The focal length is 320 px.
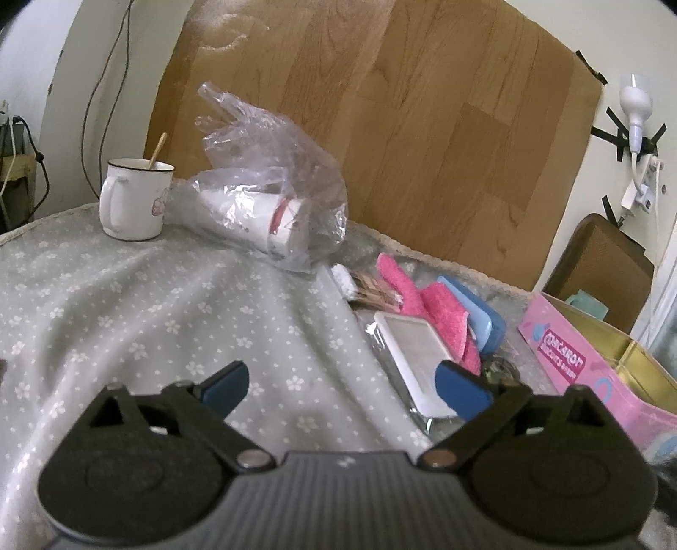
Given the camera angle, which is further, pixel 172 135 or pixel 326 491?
pixel 172 135

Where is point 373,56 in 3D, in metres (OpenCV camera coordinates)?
(0.038, -0.336, 0.362)

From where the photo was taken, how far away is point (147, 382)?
5.62 inches

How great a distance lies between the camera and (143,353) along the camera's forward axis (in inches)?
6.18

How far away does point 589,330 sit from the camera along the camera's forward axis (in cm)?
44.7

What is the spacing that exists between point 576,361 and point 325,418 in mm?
295

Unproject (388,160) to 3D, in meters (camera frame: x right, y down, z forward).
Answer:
(0.061, -0.190, 0.436)

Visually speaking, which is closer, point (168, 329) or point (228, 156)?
point (168, 329)

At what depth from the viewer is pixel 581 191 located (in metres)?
0.441

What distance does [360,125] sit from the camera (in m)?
0.413

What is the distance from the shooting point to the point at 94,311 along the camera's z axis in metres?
0.166

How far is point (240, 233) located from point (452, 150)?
1.067 ft

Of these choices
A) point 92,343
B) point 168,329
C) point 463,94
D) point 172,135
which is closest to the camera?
point 92,343

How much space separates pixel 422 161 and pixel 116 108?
1.797ft

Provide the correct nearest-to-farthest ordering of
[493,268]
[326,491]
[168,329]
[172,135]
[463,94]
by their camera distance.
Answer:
[326,491], [168,329], [463,94], [172,135], [493,268]

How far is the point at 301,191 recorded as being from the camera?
388 millimetres

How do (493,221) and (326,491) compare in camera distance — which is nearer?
(326,491)

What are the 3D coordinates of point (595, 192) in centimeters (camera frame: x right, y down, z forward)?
(47.1, -18.6, 43.9)

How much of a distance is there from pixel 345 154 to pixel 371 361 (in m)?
0.326

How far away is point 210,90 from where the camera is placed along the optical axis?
0.343 metres

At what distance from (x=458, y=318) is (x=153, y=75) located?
60.0cm

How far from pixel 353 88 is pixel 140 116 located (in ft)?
1.205

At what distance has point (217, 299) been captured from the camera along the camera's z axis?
0.799 ft
